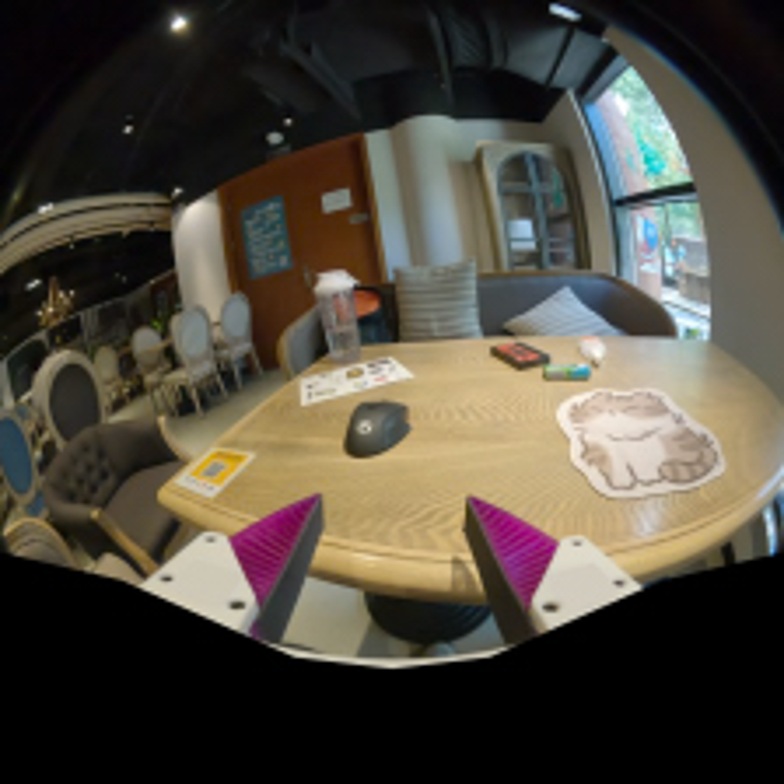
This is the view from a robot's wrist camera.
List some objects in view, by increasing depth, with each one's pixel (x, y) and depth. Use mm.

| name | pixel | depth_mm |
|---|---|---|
| small white object | [204, 579] | 69 |
| small white object | [579, 579] | 70 |
| black computer mouse | [372, 428] | 375 |
| yellow QR code card | [218, 467] | 386 |
| small white object | [593, 348] | 530 |
| red black box | [519, 355] | 573 |
| white sticker sheet | [348, 379] | 635 |
| clear plastic bottle | [334, 288] | 658 |
| striped pillow | [561, 313] | 1285 |
| gray sofa | [502, 295] | 1487 |
| striped pillow | [435, 302] | 1507 |
| white chair | [190, 334] | 2455 |
| small white object | [334, 201] | 2735 |
| white chair | [145, 344] | 2806 |
| white chair | [236, 313] | 3017 |

